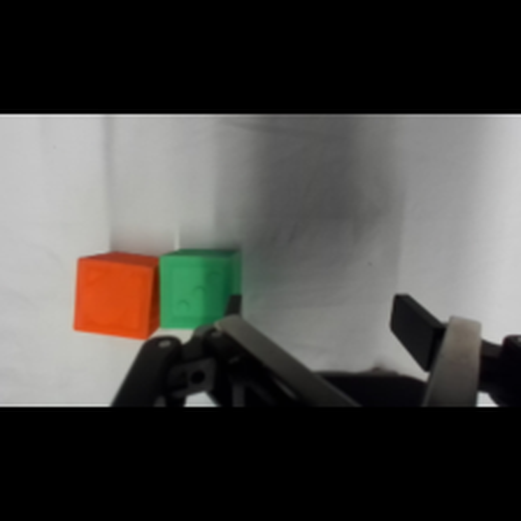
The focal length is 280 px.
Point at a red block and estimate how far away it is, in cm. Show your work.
Location: (117, 294)
Edge pixels: (78, 292), (157, 297)
Size in pixels = sqrt((157 - 78)^2 + (297 - 292)^2) = 79 px
True size: about 5.6 cm
Distance = focal length * true size / size in pixels = 280 * 5.6 / 79 = 19.8 cm
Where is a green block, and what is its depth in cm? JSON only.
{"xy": [198, 287], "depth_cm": 20.2}
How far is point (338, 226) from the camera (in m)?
0.242
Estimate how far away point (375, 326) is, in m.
0.253
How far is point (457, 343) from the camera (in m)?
0.097
